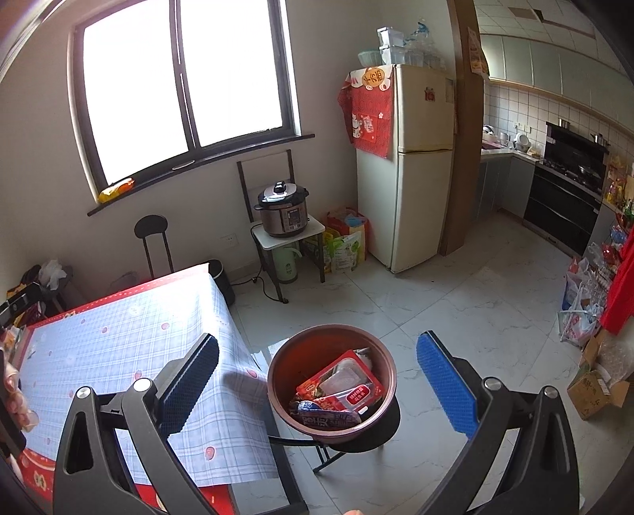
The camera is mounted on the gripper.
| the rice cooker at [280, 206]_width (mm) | 292 |
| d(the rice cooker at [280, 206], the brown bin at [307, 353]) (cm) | 88.2 |
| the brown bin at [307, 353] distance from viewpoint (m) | 0.542 |
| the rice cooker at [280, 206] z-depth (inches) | 49.1 |
